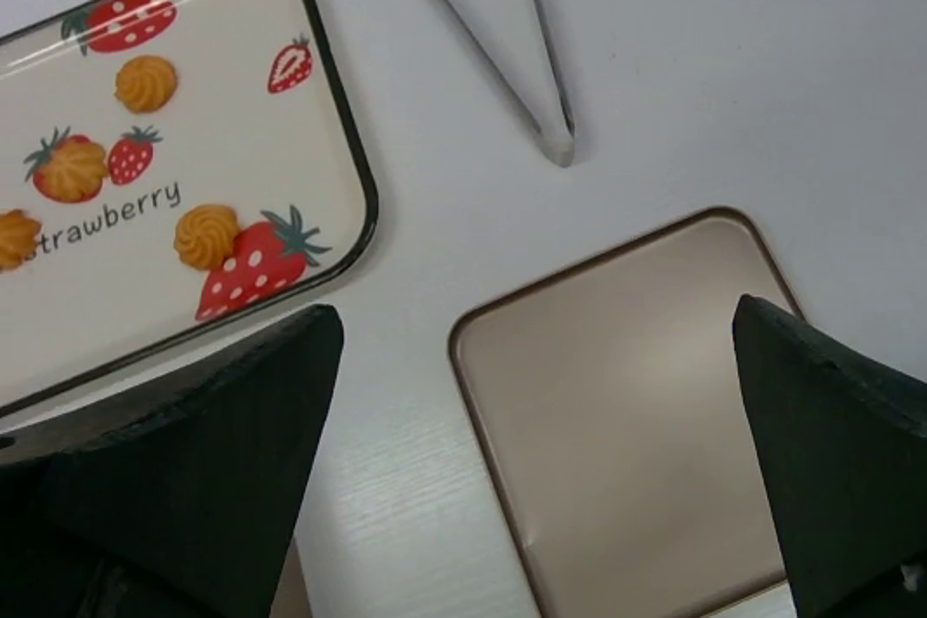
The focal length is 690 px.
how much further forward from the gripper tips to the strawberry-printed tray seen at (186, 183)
22.4 cm
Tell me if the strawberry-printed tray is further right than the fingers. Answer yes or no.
No
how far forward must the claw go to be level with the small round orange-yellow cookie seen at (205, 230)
18.8 cm
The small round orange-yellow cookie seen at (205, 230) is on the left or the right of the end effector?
Left
